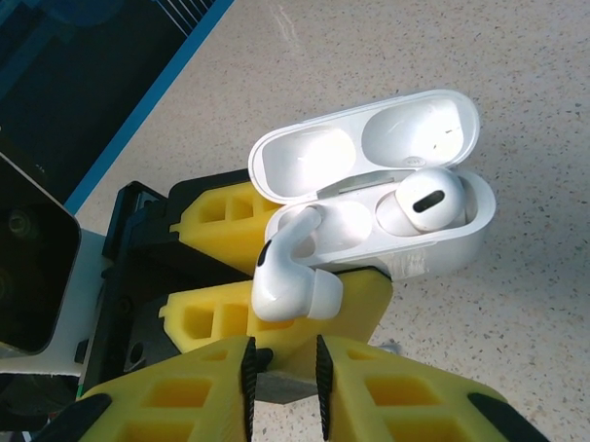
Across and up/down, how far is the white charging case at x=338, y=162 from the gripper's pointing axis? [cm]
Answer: To center the white charging case at x=338, y=162 on the tool axis, the gripper moves 1.6 cm to the right and 3.6 cm up.
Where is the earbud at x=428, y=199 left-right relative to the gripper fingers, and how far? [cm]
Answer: For the fingers to line up with the earbud at x=428, y=199, the hand should shift 3.6 cm to the right.
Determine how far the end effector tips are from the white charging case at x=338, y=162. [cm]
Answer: From the fingertips, the distance to the white charging case comes to 5.5 cm.
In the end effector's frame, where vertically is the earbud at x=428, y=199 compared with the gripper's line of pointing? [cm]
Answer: In the eye-in-hand camera, the up/down gap between the gripper's aim and the earbud at x=428, y=199 is 3.3 cm up.
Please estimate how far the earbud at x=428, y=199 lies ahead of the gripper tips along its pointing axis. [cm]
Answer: Measured along the approach axis, the fingertips are short of the earbud at x=428, y=199 by 2.0 cm.
